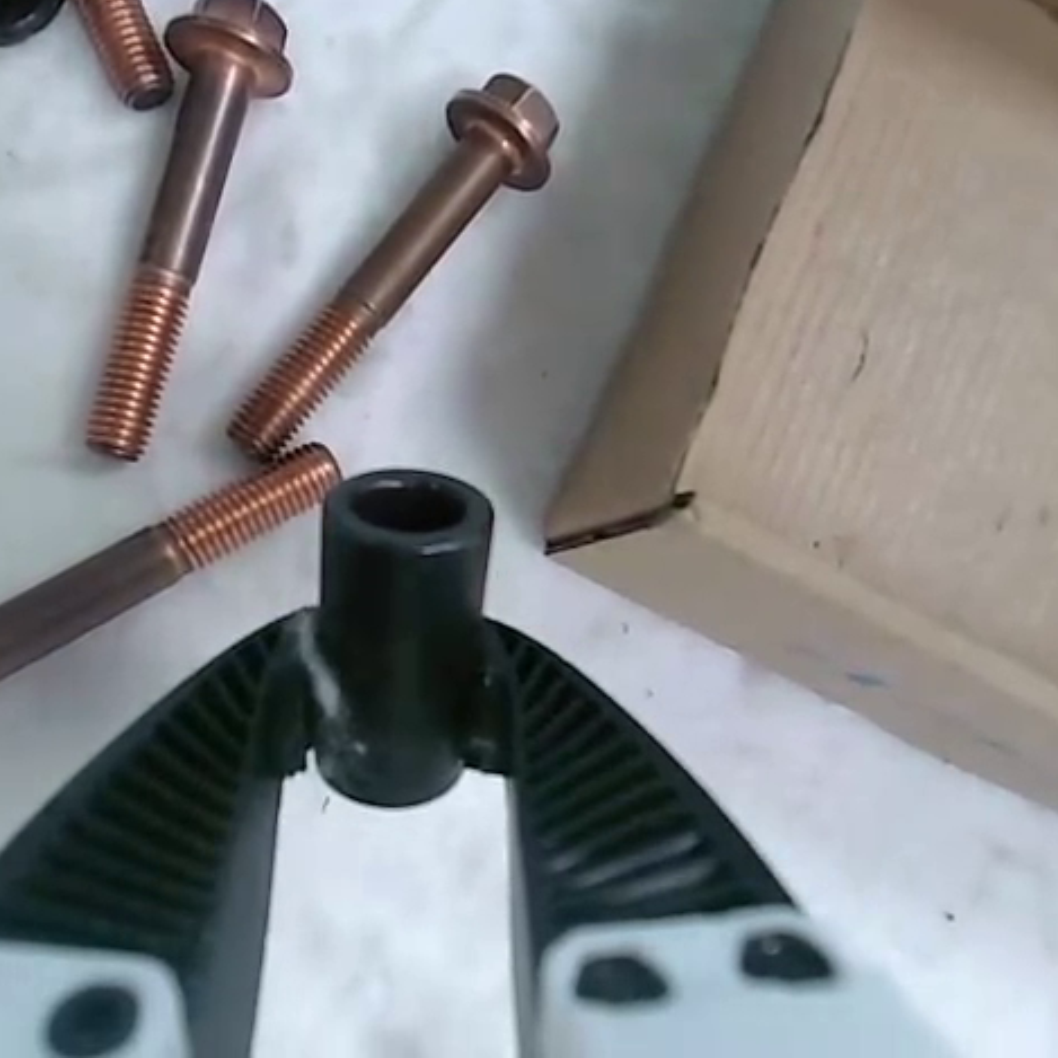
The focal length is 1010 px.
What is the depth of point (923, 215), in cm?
21.9
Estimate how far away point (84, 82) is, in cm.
18.4
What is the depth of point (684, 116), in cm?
20.7
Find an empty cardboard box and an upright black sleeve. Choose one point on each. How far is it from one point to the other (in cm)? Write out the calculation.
Empty cardboard box: at (928, 382), depth ≈ 21.4 cm
Upright black sleeve: at (404, 562), depth ≈ 11.6 cm
Gap across the image ≈ 11.0 cm
Depth gap = 21.4 - 11.6 = 9.8 cm
Total distance = √(gap across the image² + depth gap²) = √(11.0² + 9.8²) = 14.7 cm
